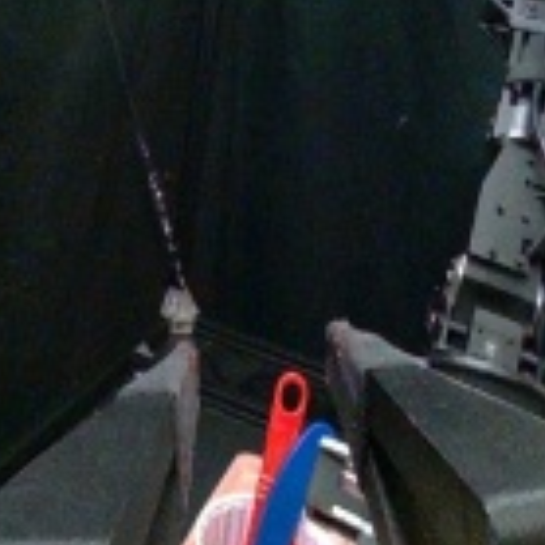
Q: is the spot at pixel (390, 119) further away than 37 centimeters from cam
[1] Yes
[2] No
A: 1
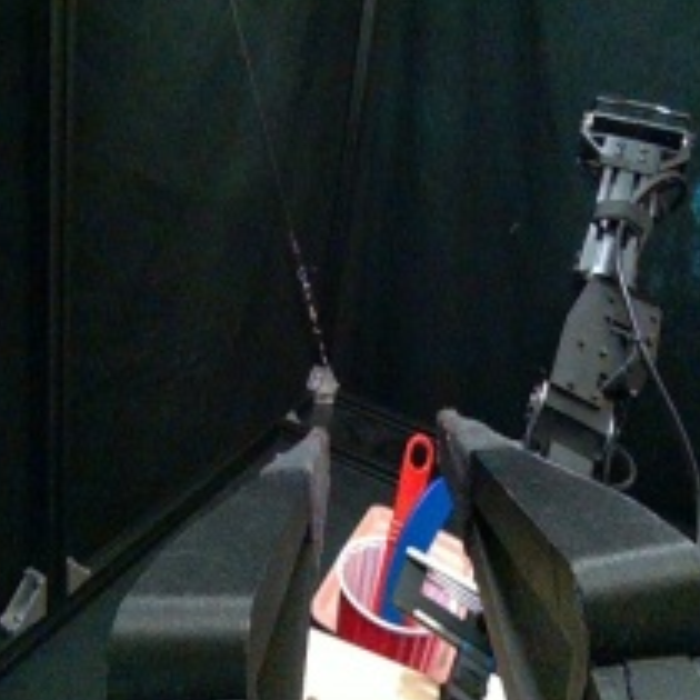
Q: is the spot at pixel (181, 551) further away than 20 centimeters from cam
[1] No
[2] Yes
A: 1
